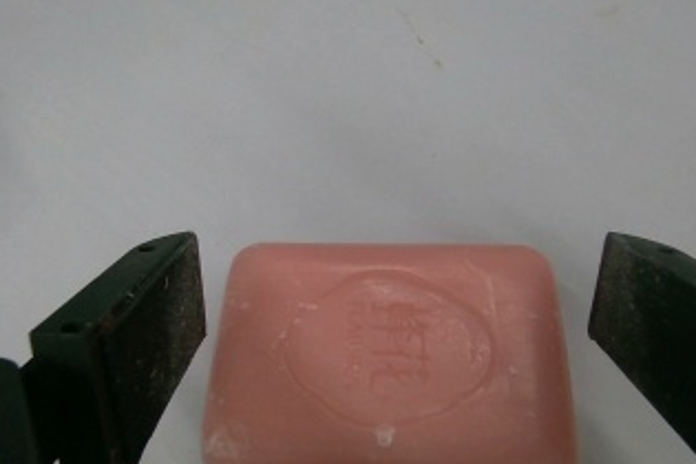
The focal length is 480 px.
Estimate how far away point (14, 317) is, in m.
0.143
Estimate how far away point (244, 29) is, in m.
0.193
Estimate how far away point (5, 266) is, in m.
0.151
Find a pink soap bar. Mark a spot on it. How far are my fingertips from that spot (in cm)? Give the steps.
Where the fingertips would meet: at (395, 268), depth ~ 11.2 cm
Pink soap bar: at (392, 374), depth ~ 9.9 cm
Forward = object depth - fingertip depth = 9.9 - 11.2 = -1.3 cm
Right of the fingertips ~ -0.2 cm
Down from the fingertips ~ 2.1 cm
Straight-line distance = sqrt(forward**2 + right**2 + down**2) = sqrt((-1.3)**2 + (-0.2)**2 + 2.1**2) = 2.5 cm
